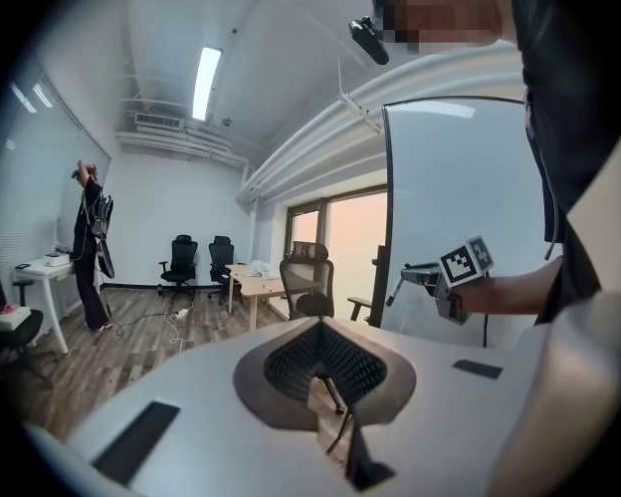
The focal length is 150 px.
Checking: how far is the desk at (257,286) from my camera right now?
Approx. 1.25m.
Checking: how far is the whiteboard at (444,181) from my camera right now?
Approx. 0.33m.
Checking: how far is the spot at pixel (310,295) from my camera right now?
Approx. 1.22m.
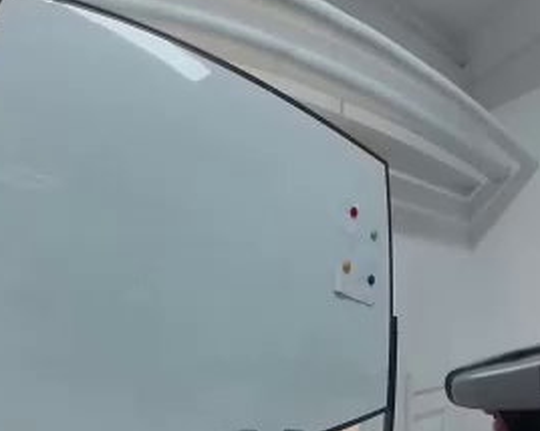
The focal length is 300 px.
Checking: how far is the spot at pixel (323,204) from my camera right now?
Approx. 0.85m.
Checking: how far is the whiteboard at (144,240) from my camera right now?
Approx. 0.50m.
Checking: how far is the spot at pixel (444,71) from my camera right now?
Approx. 2.17m.
